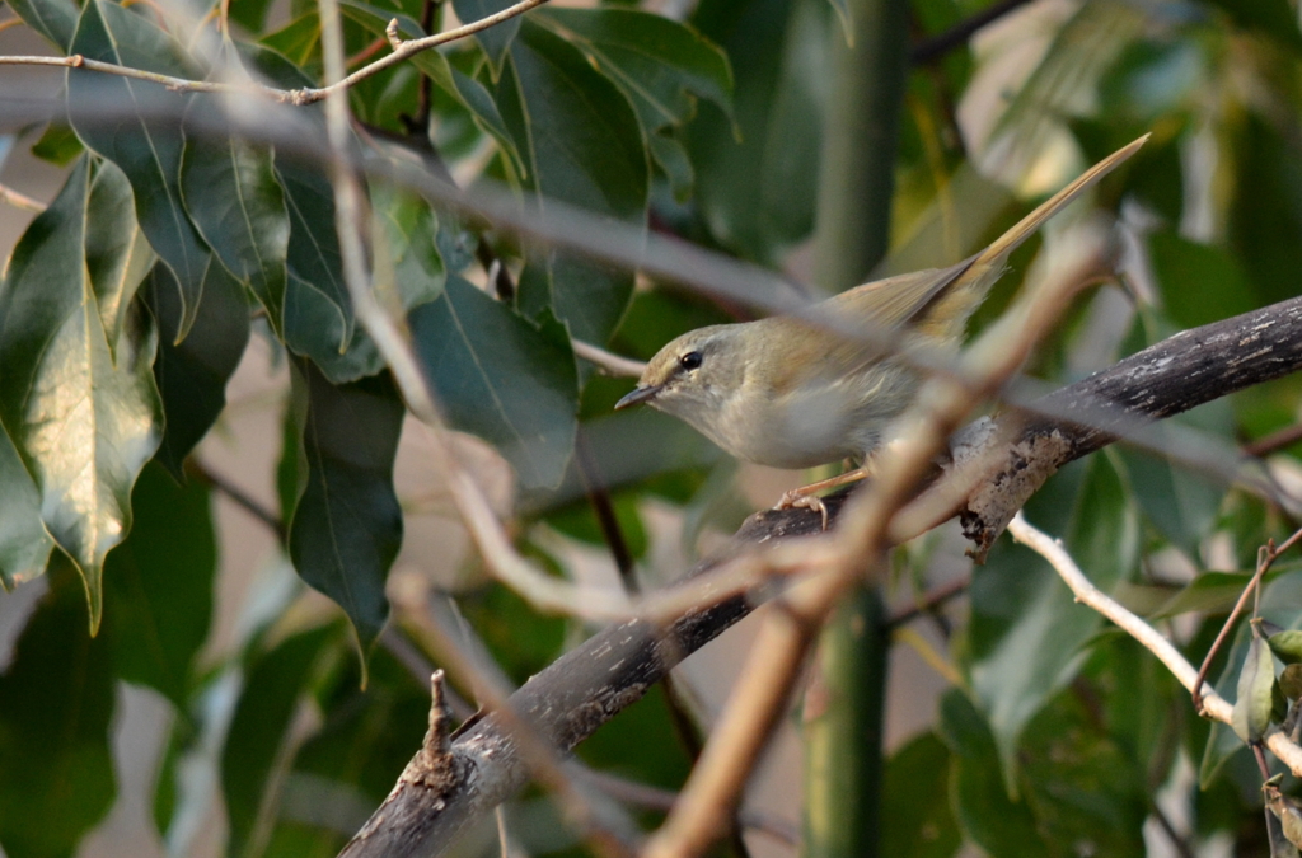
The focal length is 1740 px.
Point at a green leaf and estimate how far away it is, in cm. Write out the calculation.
Pixel: (1045, 608)
Edge pixels: (991, 728), (1116, 470)
Size in the image = √((1116 - 991)² + (728 - 470)²) = 287 px
Real size ≈ 7.2 cm
Depth = focal length × real size / size in the image = 1740 × 7.2 / 287 = 43.7 cm
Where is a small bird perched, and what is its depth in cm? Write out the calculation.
Pixel: (825, 365)
Edge pixels: (618, 408), (1146, 139)
Size in the image = √((1146 - 618)² + (408 - 139)²) = 593 px
Real size ≈ 15.4 cm
Depth = focal length × real size / size in the image = 1740 × 15.4 / 593 = 45.2 cm
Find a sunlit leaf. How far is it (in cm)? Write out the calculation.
Pixel: (346, 493)
Edge pixels: (343, 384), (363, 650)
Size in the image = √((363 - 343)² + (650 - 384)²) = 267 px
Real size ≈ 5.9 cm
Depth = focal length × real size / size in the image = 1740 × 5.9 / 267 = 38.4 cm
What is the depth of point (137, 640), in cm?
47.2
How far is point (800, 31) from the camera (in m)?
0.509
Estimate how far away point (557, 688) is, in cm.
32.3
